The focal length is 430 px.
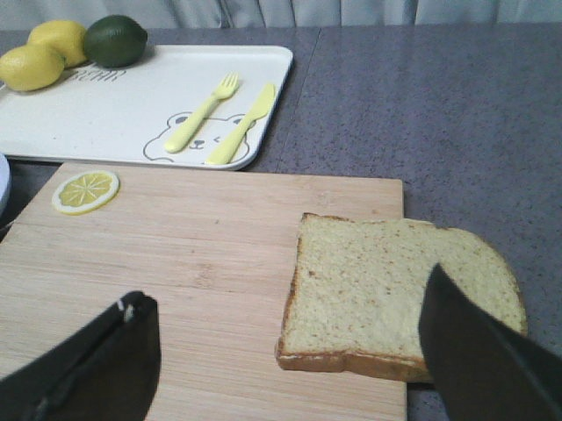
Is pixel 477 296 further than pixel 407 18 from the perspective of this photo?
No

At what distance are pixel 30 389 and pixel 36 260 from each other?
31.3 cm

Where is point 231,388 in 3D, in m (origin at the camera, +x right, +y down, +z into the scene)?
(-0.028, 0.111, 0.256)

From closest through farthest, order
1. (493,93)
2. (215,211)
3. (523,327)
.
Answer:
(523,327) < (215,211) < (493,93)

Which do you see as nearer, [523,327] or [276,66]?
[523,327]

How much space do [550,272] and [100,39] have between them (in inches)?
22.16

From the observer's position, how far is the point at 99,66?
2.034 ft

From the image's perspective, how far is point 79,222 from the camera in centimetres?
37.1

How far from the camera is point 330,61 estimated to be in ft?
1.889

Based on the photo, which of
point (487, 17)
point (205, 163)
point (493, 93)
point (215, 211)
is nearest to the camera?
point (215, 211)

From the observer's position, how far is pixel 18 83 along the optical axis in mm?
558

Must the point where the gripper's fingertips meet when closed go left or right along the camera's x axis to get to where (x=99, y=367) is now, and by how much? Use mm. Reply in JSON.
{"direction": "left", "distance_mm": 37}

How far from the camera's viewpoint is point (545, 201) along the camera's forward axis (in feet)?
1.186

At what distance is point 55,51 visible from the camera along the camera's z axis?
0.585 meters

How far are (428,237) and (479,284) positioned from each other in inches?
1.79

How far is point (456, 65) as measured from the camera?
1.765 feet

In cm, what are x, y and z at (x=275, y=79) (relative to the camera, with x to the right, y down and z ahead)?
(-0.4, -15.3, 54.5)

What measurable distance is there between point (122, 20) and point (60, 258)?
0.370 metres

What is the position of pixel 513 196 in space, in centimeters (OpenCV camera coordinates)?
(19.8, -0.3, 36.8)

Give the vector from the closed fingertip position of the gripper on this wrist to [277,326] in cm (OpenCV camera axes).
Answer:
(-0.3, 5.1, 16.7)

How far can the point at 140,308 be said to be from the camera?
10.2 cm

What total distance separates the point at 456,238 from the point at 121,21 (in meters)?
0.504

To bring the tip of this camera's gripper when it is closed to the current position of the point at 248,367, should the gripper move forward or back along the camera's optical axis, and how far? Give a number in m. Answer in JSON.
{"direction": "forward", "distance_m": 0.148}

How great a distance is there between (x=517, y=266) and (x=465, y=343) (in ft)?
0.881

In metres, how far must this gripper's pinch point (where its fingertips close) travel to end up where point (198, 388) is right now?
0.171

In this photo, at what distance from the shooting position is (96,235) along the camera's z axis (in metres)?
0.358
